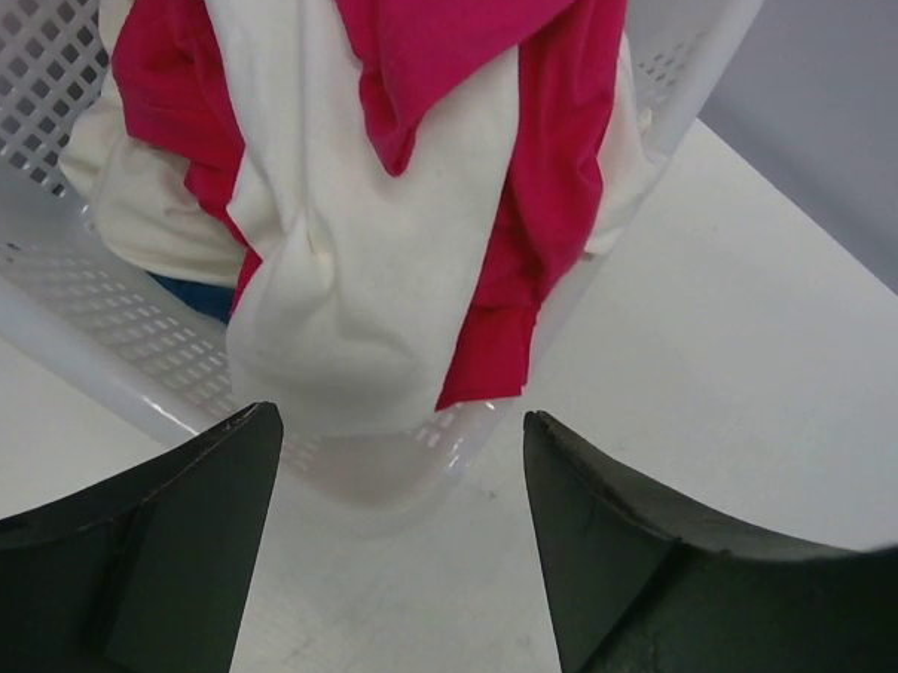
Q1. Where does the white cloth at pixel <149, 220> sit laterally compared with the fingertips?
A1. Left 11.3cm

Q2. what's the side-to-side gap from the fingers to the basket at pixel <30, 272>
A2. Left 16.2cm

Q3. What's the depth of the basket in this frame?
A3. 24.7cm

